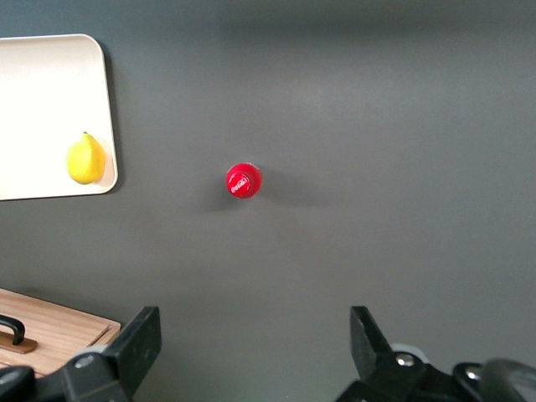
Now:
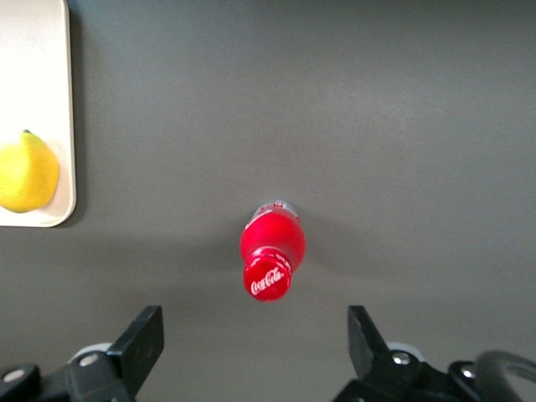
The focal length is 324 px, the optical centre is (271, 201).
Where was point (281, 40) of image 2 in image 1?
[239, 62]
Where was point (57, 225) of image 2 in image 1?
[106, 192]
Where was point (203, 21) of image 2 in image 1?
[189, 54]
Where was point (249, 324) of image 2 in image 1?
[237, 244]
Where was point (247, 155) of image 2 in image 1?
[225, 136]
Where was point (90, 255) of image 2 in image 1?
[129, 209]
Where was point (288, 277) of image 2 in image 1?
[248, 186]
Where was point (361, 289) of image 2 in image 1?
[305, 214]
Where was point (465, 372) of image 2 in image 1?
on the gripper
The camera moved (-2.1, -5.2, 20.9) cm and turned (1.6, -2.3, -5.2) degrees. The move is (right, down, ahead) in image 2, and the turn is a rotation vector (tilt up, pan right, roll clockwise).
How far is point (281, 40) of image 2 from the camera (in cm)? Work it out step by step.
In image 1: (239, 62)
Lens distortion: small
Corrected for the turn = (239, 62) rotated by (-1.6, 2.3, 5.2) degrees = (264, 71)
Parallax in y = 71 - 40 = 31 px
Pixels from centre = 71 - 201 = -130 px
Depth = (focal length × move down - pixels from centre × move ahead) / parallax = (324 × (-5.2) - (-130) × 20.9) / 31 = (-1684.8 - (-2717)) / 31 = 1032.2 / 31 = 33.3 cm
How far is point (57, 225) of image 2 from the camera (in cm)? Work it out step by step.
In image 1: (106, 192)
Lens distortion: small
Corrected for the turn = (106, 192) rotated by (-1.6, 2.3, 5.2) degrees = (123, 187)
Parallax in x = 123 - 57 = 66 px
Pixels from centre = 123 - 271 = -148 px
Depth = (focal length × move right - pixels from centre × move ahead) / parallax = (324 × (-2.1) - (-148) × 20.9) / 66 = (-680.4 - (-3093.2)) / 66 = 2412.8 / 66 = 36.6 cm
